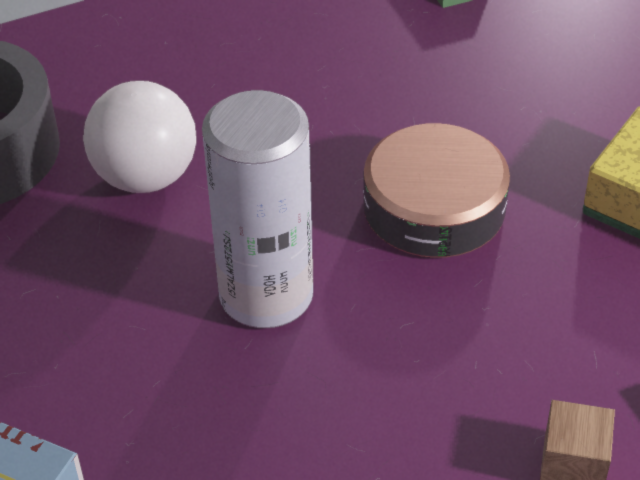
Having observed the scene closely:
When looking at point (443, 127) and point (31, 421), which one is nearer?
point (31, 421)

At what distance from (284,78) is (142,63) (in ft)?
0.319

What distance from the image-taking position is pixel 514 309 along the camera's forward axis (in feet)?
2.521

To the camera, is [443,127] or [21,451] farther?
[443,127]

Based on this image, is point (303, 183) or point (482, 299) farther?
point (482, 299)

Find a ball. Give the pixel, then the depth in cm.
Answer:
[139, 136], 78.8 cm

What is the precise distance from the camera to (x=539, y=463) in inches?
27.49

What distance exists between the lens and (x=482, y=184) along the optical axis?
787 mm

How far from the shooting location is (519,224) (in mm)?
813

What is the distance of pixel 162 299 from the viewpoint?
77.7 cm

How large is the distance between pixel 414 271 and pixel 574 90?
0.193 m

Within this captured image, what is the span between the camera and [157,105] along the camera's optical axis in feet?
2.608

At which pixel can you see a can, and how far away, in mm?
[435,190], 784 mm

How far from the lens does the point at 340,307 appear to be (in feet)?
2.530

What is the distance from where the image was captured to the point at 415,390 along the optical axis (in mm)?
731

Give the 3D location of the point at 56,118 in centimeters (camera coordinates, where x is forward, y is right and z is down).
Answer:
(88.3, -17.0, -7.8)

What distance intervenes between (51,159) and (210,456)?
0.243 metres

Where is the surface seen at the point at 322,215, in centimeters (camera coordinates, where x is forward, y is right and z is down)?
(82.1, 0.2, -1.5)
